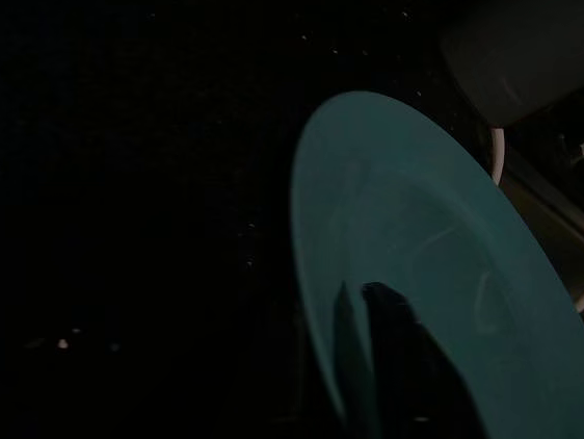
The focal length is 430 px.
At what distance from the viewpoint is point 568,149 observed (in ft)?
1.83

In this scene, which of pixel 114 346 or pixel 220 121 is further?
pixel 220 121

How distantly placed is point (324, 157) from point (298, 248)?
0.04 meters

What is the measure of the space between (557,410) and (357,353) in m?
0.14

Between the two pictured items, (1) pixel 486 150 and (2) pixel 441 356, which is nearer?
(2) pixel 441 356

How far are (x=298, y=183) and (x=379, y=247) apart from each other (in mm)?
52

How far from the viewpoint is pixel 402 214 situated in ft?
0.58

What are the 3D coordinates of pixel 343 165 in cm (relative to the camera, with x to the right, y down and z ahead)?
(1.9, -1.9, 15.0)

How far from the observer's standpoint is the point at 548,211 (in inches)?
17.76

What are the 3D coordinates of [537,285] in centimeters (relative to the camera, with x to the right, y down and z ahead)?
(13.0, 3.5, 21.5)

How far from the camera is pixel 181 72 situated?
0.15m

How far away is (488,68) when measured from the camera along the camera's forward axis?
0.33 meters

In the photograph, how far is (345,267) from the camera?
13.2 cm

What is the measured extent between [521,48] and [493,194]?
16.4cm

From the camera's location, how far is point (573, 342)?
20.2 centimetres

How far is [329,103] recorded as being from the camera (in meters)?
0.15

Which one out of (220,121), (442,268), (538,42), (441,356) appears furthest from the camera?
(538,42)

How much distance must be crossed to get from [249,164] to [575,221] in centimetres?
51.2

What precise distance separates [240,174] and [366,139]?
0.194ft

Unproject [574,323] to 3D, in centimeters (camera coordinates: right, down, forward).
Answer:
(14.6, 5.3, 20.9)

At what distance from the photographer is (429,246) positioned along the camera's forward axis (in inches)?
7.17

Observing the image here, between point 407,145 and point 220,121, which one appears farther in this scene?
point 407,145

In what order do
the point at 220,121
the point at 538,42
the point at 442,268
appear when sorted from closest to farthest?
the point at 220,121, the point at 442,268, the point at 538,42
